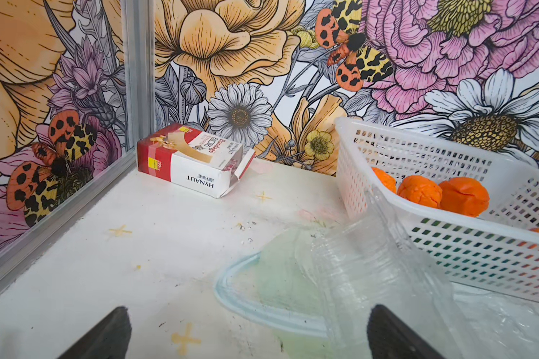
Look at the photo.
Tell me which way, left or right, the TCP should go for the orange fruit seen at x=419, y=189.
Right
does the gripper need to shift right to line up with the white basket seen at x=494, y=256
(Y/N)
Y
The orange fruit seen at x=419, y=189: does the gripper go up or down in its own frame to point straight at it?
Down
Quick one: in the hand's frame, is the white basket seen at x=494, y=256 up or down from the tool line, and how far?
Down: 8.9 centimetres
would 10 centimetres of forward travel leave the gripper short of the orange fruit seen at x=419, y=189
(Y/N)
Y
